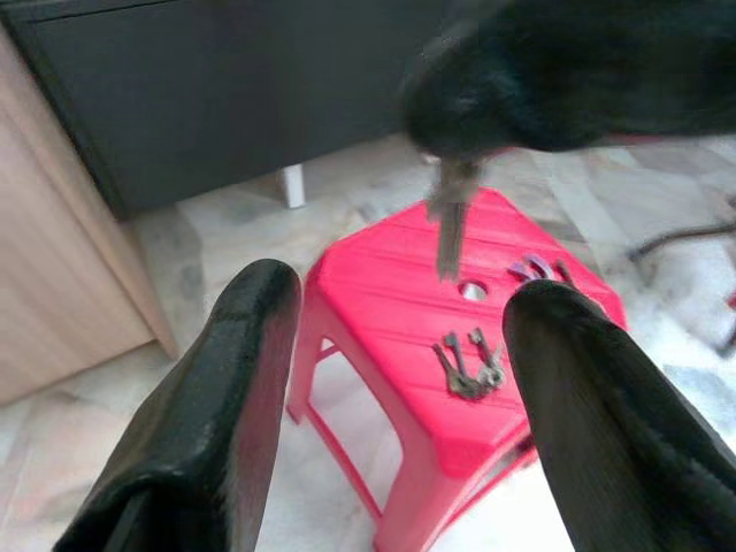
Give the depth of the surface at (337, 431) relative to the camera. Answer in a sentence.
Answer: Along the camera's viewing axis, the surface at (337, 431) is 67.9 centimetres out.
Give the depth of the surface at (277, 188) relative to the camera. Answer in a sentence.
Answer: Along the camera's viewing axis, the surface at (277, 188) is 93.2 centimetres out.
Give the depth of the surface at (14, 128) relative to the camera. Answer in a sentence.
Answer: Along the camera's viewing axis, the surface at (14, 128) is 36.4 centimetres out.
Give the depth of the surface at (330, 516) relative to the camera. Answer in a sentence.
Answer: Along the camera's viewing axis, the surface at (330, 516) is 61.6 centimetres out.
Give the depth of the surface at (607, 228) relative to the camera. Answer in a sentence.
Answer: Along the camera's viewing axis, the surface at (607, 228) is 113.1 centimetres out.
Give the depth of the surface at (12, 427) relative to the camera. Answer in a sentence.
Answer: Along the camera's viewing axis, the surface at (12, 427) is 64.8 centimetres out.
